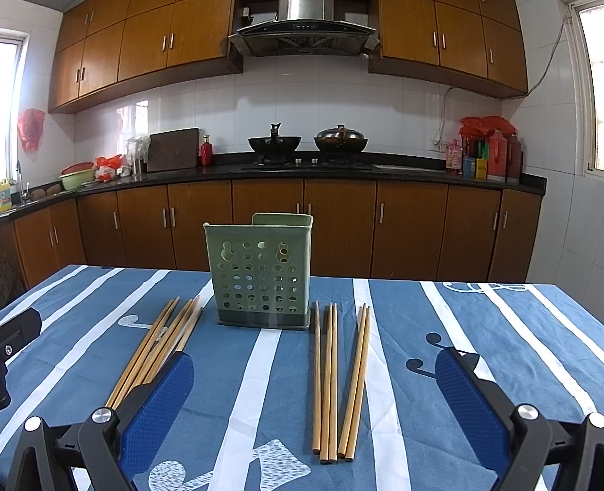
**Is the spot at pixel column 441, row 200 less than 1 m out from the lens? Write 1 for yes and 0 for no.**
0

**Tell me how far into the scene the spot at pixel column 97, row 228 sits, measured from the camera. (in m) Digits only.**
1.55

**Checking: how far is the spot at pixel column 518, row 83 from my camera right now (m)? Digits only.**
1.36

